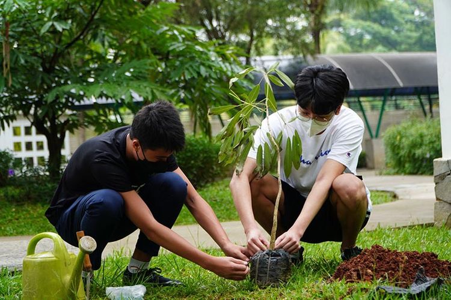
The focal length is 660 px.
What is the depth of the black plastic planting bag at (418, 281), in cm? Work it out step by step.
Endpoints: (377, 289), (443, 279)
True size ~ 28.6 cm
Size in the image = sqrt((443 - 377)**2 + (289 - 279)**2) = 67 px
Depth = focal length * true size / size in the image = 660 * 28.6 / 67 = 281.7 cm
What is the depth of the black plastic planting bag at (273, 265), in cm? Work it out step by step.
Endpoints: (249, 264), (291, 264)
True size ~ 20.8 cm
Size in the image = 291 - 249 = 42 px
Depth = focal length * true size / size in the image = 660 * 20.8 / 42 = 326.9 cm
